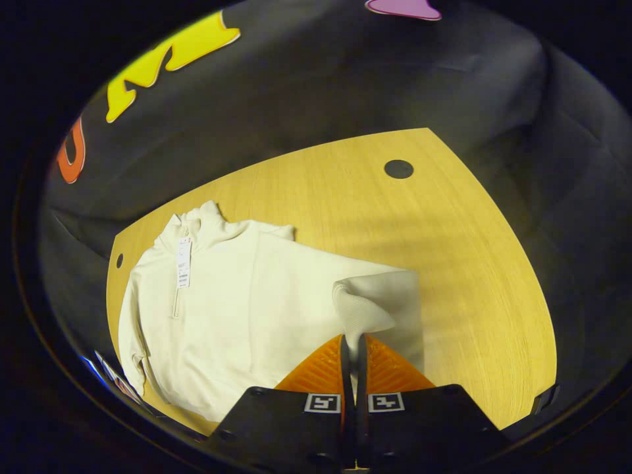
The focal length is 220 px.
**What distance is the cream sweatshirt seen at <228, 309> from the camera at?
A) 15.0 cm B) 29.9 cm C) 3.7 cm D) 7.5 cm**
B) 29.9 cm

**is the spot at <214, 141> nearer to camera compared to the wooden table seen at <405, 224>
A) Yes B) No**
B) No

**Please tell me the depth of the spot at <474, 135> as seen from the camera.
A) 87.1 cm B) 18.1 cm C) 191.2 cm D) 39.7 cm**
D) 39.7 cm

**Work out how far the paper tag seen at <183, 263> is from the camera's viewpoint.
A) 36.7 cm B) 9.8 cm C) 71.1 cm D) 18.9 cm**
A) 36.7 cm

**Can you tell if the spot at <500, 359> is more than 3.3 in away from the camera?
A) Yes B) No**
A) Yes

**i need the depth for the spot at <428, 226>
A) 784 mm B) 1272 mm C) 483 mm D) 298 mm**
D) 298 mm

